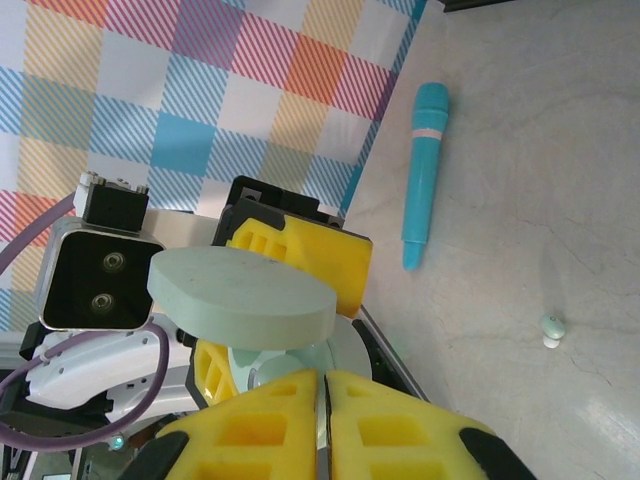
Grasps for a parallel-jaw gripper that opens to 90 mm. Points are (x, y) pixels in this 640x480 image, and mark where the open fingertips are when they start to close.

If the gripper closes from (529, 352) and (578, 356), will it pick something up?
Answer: No

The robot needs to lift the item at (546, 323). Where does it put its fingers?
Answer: [[536, 327], [578, 335]]

